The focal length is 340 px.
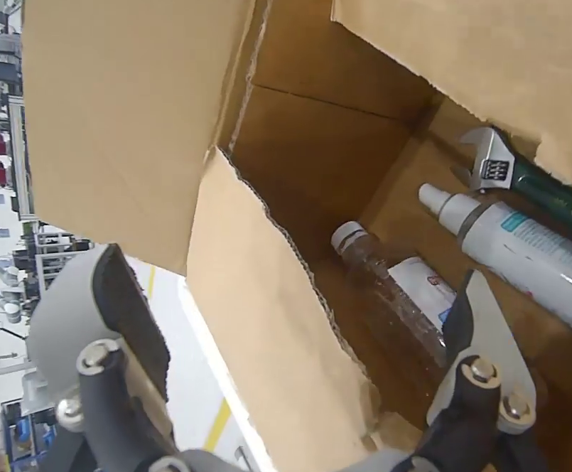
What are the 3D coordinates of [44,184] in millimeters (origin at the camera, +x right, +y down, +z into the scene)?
(-171, -37, 241)

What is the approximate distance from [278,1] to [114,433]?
0.206 m

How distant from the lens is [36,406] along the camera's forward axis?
452.3 cm

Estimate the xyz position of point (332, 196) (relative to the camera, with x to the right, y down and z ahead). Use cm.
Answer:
(4.2, -3.6, 31.2)

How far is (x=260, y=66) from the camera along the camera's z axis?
7.98 inches

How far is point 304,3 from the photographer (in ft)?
0.629

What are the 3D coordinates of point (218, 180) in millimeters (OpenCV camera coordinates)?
(-41, -34, 213)

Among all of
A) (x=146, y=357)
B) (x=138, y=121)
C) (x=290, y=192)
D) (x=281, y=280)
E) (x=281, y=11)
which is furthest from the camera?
(x=290, y=192)

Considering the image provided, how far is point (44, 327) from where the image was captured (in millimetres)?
80

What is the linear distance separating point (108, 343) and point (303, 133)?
0.677 ft

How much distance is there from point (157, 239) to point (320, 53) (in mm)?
170

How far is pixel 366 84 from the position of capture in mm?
250

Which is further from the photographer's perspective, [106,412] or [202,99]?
[202,99]

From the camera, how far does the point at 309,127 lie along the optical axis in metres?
0.250

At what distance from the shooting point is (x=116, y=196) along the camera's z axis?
240 millimetres

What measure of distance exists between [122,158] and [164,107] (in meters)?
0.047

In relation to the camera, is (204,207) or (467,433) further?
(204,207)

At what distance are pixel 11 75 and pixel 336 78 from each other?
3197 millimetres

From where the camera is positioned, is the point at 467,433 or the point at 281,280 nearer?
the point at 467,433

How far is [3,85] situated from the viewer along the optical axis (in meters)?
2.604

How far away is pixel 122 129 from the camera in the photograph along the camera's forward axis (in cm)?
21.8

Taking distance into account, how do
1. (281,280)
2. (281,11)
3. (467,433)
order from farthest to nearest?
1. (281,11)
2. (281,280)
3. (467,433)

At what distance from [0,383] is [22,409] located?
2.847 ft
